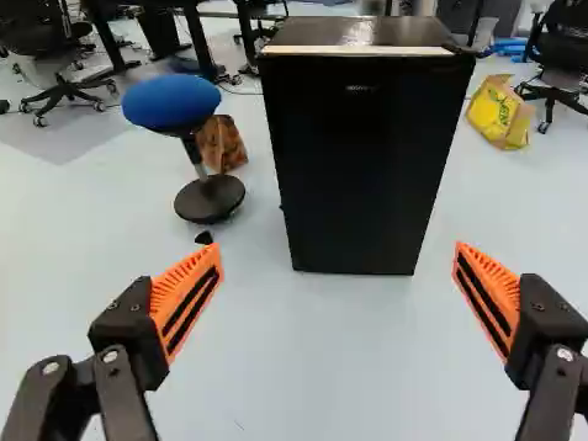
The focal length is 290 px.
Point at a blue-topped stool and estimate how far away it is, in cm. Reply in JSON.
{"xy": [170, 105], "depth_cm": 92.1}
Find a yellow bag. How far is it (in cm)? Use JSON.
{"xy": [499, 112], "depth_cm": 171.2}
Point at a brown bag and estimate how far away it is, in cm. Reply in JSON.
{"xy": [222, 149], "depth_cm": 148.0}
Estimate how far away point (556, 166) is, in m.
1.578
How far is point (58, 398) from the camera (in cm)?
9.4
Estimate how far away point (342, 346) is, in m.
0.897
